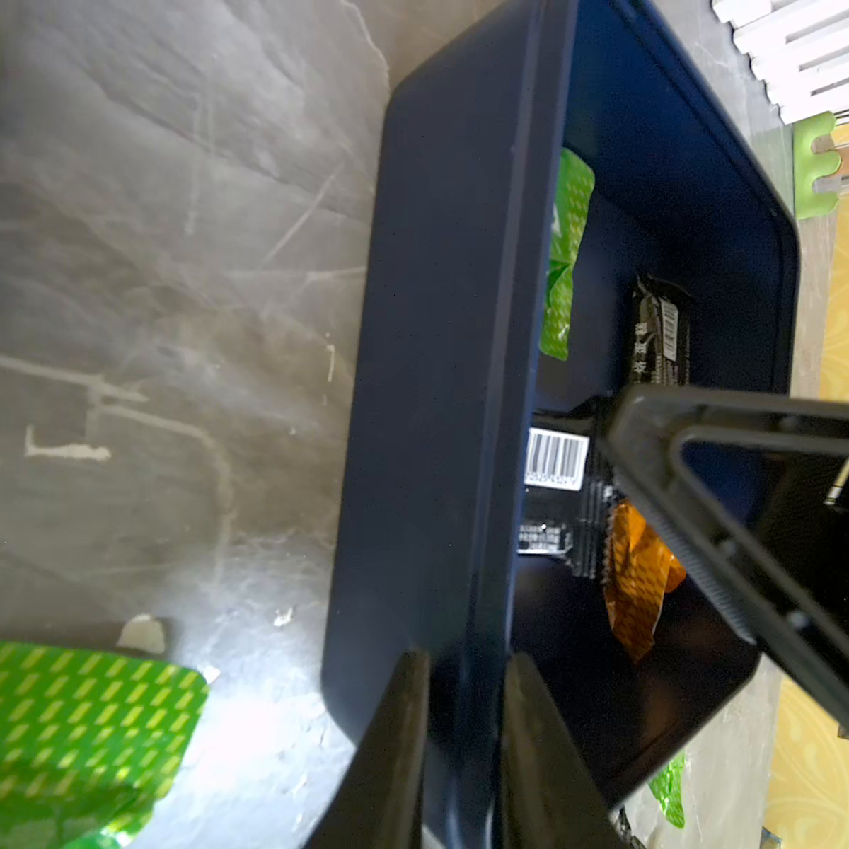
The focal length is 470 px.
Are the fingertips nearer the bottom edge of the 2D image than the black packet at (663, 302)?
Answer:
Yes.
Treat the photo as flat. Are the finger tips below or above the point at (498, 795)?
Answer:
In the photo, the finger tips are above the point at (498, 795).
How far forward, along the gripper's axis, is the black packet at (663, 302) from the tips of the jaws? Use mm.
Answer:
Around 158 mm to go.
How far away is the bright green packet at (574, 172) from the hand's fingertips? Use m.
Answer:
0.163 m.
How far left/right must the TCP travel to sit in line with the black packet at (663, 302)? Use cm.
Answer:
I'd say 9.7 cm right.
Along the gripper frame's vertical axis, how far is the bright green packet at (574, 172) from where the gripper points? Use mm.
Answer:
Shift 83 mm up.
